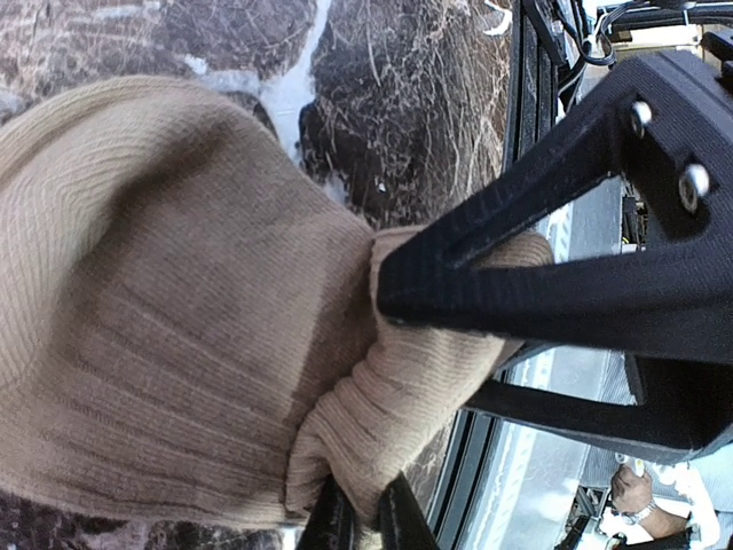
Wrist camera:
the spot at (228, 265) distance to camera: 73 mm
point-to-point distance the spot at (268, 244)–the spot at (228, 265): 10 mm
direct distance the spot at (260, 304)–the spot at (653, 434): 105 mm
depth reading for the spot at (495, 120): 163 mm
